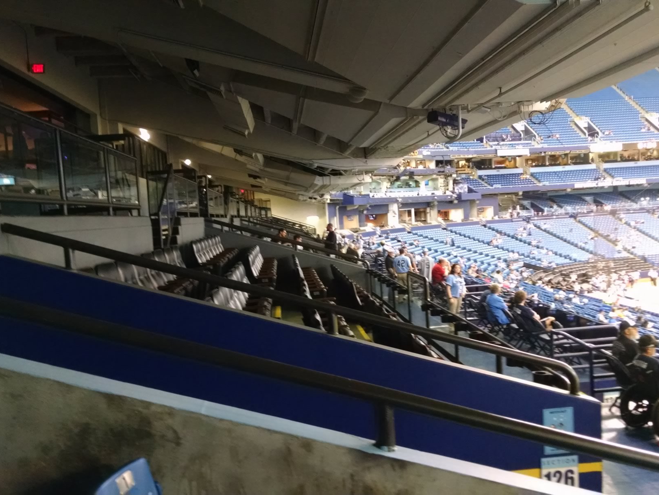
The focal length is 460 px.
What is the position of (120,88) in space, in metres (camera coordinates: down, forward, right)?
(-2.54, 7.50, -3.35)

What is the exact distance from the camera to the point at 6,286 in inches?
88.1

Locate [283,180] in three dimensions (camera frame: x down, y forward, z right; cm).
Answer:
(-243, 1702, -166)

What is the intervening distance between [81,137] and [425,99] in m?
3.05

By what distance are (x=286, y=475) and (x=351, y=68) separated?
117 inches

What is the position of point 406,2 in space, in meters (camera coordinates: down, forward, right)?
(-1.35, 2.55, 0.43)

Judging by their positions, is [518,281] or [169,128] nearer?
[169,128]

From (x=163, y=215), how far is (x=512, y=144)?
32.9m

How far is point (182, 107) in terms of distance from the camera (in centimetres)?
761

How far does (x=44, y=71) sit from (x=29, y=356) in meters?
4.81

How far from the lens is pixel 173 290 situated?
381 cm

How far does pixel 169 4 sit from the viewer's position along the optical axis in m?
3.44

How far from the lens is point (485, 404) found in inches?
119

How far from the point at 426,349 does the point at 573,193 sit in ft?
124

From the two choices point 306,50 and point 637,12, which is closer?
point 637,12

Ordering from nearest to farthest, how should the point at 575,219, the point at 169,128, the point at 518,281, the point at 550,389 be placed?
the point at 550,389 → the point at 169,128 → the point at 518,281 → the point at 575,219

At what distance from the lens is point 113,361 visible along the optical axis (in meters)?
2.31

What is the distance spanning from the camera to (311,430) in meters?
1.57

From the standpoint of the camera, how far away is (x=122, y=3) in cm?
345

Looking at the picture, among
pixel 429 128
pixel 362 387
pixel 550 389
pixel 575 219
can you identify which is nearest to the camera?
pixel 362 387

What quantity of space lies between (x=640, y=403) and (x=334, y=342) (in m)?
3.90

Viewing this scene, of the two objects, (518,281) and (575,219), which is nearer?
(518,281)

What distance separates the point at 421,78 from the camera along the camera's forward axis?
3737 mm
